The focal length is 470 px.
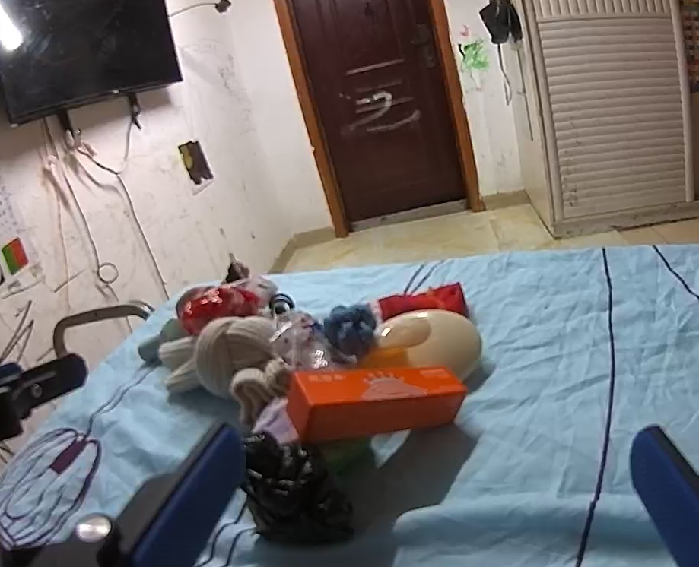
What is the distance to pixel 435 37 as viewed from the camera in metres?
2.323

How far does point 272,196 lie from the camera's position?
2.775 meters

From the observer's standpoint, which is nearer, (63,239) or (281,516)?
(281,516)

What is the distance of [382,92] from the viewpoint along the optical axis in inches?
100.73

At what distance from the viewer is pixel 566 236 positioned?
2.060 metres

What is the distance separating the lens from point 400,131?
8.651ft

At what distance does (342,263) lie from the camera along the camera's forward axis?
252.1 cm

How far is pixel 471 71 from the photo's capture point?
2342 millimetres

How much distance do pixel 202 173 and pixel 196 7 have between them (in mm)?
880

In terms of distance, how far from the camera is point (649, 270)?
30.8 centimetres

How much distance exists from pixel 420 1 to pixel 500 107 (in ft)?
2.579

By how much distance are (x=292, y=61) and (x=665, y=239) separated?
2.171 meters

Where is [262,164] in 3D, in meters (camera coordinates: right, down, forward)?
(-0.529, -0.700, 2.697)

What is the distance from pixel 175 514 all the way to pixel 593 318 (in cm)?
28.6

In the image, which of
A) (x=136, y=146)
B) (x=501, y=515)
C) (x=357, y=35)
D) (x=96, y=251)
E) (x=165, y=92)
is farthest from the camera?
(x=357, y=35)

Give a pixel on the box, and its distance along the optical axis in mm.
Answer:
(378, 403), 212 mm

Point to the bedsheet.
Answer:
[579, 433]

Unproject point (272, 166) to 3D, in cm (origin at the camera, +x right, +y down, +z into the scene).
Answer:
(-47.8, -70.5, 275.7)

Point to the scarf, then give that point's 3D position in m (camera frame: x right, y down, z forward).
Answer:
(226, 353), at (-0.082, 0.045, 0.300)

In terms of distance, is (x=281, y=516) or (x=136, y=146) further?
(x=136, y=146)
